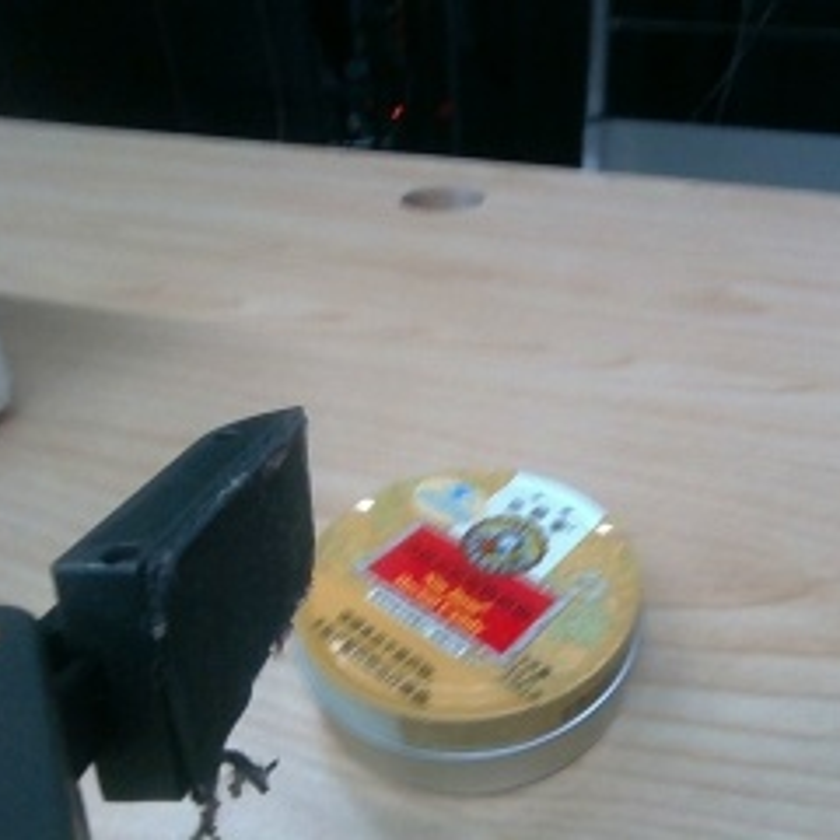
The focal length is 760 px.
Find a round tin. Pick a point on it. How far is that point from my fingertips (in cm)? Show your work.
Where the fingertips would meet: pixel (590, 463), depth: about 11.2 cm
Round tin: pixel (467, 621), depth: about 14.7 cm
Ahead = object depth - fingertip depth = 14.7 - 11.2 = 3.5 cm
Right of the fingertips: about -2.1 cm
Down from the fingertips: about 3.2 cm
Distance = sqrt(ahead^2 + right^2 + down^2) = sqrt(3.5^2 + (-2.1)^2 + 3.2^2) = 5.2 cm
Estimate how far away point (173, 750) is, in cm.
6.6
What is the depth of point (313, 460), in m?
0.23
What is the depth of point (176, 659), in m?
0.07
